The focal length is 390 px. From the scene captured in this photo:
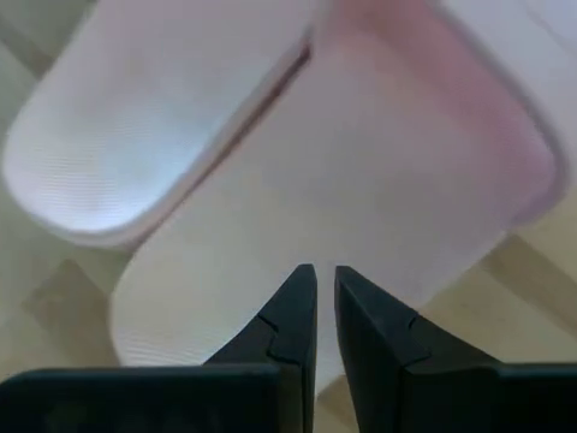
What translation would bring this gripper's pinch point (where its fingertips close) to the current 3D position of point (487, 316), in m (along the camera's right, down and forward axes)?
(0.062, 0.019, 0.035)

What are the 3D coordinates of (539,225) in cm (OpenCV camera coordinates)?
(9.6, 0.3, 14.7)

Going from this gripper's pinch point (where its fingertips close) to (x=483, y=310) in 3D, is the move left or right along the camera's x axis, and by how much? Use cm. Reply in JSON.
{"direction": "right", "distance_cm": 6.0}

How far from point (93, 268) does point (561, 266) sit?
187 millimetres

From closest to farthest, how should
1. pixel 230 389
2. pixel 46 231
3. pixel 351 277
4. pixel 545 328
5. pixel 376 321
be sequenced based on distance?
pixel 230 389, pixel 376 321, pixel 351 277, pixel 545 328, pixel 46 231

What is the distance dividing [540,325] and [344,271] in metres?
0.092

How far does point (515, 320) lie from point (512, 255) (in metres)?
0.024

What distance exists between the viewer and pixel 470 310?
0.145 meters

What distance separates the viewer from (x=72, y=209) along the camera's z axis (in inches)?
5.70

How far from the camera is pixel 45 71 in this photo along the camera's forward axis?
0.606 ft

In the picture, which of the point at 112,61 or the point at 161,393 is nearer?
the point at 161,393

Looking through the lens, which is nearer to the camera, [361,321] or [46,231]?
[361,321]

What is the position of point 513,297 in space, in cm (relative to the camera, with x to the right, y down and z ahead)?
(8.4, 3.0, 14.4)

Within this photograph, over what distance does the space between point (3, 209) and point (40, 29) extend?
0.089 m

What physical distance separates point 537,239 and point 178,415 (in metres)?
0.153

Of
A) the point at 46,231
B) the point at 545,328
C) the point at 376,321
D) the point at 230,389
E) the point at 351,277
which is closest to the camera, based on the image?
the point at 230,389

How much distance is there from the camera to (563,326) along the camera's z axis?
0.140 metres

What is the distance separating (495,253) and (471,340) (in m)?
0.034

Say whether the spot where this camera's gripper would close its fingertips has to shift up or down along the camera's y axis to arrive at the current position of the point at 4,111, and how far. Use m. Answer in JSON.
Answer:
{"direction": "up", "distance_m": 0.068}

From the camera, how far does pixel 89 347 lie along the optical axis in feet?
0.527

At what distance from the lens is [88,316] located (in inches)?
6.40

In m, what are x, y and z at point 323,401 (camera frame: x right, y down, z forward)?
(0.013, 0.069, 0.146)

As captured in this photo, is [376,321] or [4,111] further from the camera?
[4,111]

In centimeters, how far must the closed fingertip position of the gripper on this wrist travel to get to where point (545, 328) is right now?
9.1

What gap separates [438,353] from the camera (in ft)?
0.197

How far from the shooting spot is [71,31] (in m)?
0.186

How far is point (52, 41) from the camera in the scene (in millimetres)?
187
